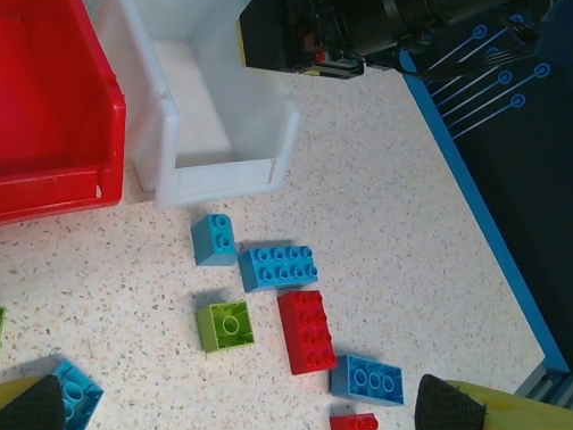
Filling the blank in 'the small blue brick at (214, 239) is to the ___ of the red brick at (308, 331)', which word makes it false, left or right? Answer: right
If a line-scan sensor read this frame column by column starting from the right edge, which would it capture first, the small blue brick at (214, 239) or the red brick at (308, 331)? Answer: the red brick
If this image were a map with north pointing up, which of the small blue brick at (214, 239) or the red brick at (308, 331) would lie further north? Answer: the small blue brick
